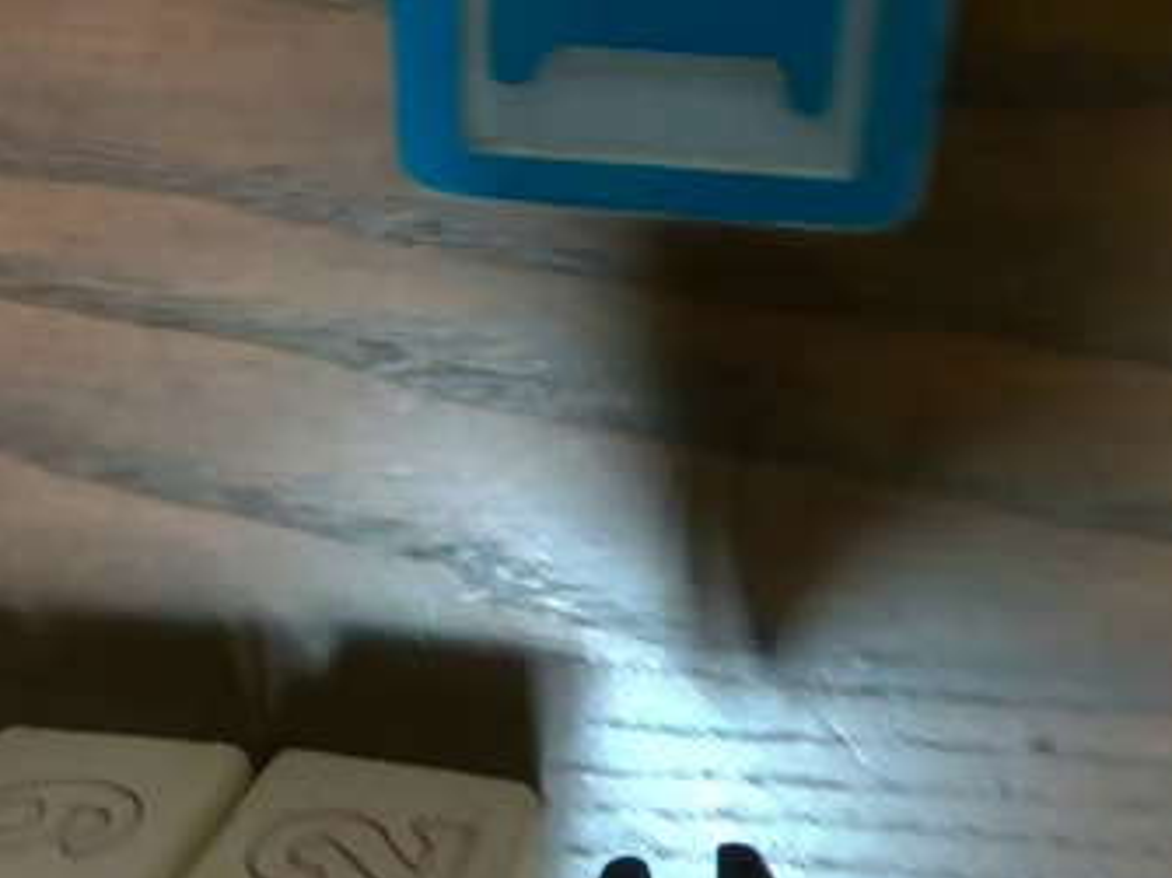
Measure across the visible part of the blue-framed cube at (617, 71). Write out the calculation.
Real span: about 3.0 cm
Edges: (393, 71), (939, 71)
Span in the image = 939 - 393 = 546 px
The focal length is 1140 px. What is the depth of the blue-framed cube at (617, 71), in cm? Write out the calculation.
Distance from the camera = focal length * real span / span in the image = 1140 * 3.0 / 546 = 6.3 cm
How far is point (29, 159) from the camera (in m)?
0.099
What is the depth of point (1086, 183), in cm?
9.0
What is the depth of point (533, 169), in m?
0.065
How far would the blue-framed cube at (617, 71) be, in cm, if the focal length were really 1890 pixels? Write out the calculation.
Distance from the camera = focal length * real span / span in the image = 1890 * 3.0 / 546 = 10.4 cm
